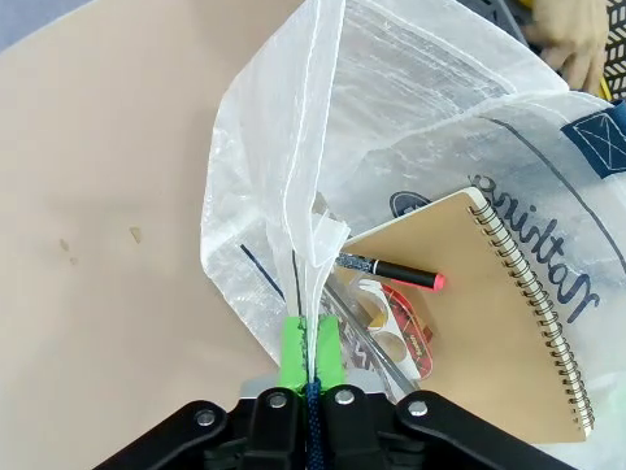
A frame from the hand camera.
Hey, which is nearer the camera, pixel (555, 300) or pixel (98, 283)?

pixel (555, 300)

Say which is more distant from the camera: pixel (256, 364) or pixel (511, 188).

pixel (256, 364)

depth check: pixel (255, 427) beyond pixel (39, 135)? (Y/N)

N

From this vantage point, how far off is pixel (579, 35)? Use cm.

31.0 cm

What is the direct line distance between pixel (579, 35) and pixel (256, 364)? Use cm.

37.4 cm

